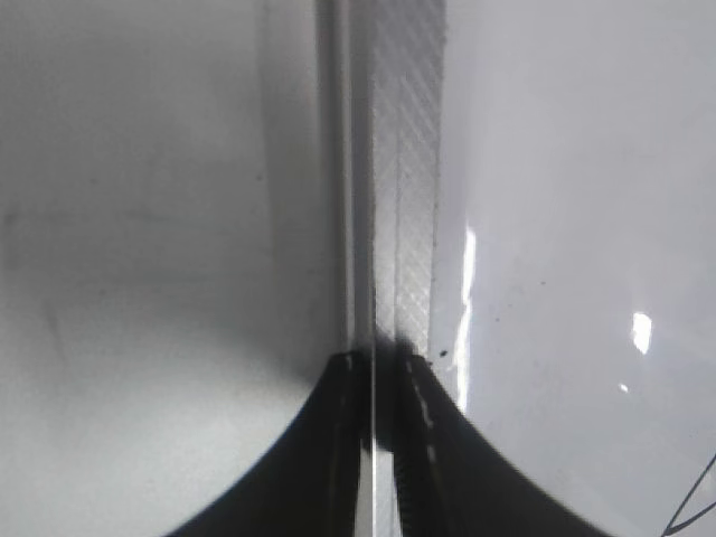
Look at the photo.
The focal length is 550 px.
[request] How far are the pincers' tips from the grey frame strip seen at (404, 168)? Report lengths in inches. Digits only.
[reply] 2.1
